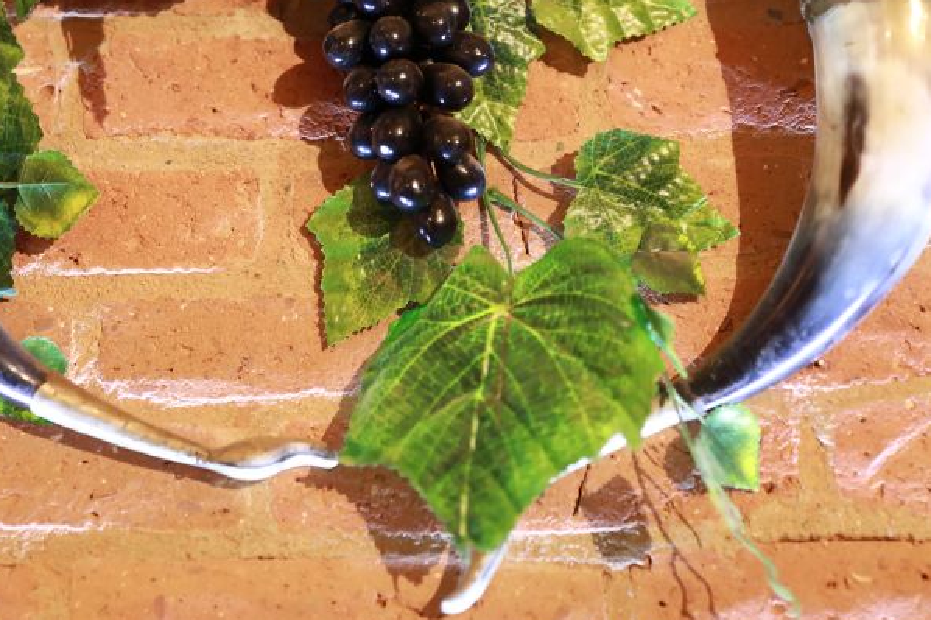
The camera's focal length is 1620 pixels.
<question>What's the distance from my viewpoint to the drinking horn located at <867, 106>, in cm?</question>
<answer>85.9</answer>
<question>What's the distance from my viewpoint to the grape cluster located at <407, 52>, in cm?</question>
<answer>89.0</answer>
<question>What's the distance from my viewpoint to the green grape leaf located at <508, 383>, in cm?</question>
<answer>82.3</answer>
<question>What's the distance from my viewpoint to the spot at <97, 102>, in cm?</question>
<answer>97.2</answer>
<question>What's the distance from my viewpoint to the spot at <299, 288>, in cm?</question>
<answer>93.6</answer>
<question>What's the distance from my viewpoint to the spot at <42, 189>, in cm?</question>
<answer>92.1</answer>
